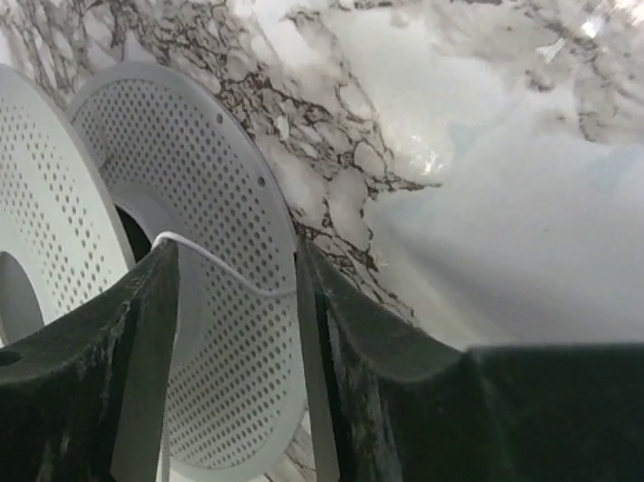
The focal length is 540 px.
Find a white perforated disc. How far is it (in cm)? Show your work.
Location: (177, 163)
Edge pixels: (149, 64), (268, 467)
Size in the image = √((268 − 149)² + (467 − 64)²) = 420 px
Actual size ≈ 17.4 cm
Distance = focal length × actual size ÷ size in the image = 540 × 17.4 ÷ 420 = 22.4 cm
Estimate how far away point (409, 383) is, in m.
0.042
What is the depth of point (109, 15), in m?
0.251
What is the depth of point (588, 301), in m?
0.128
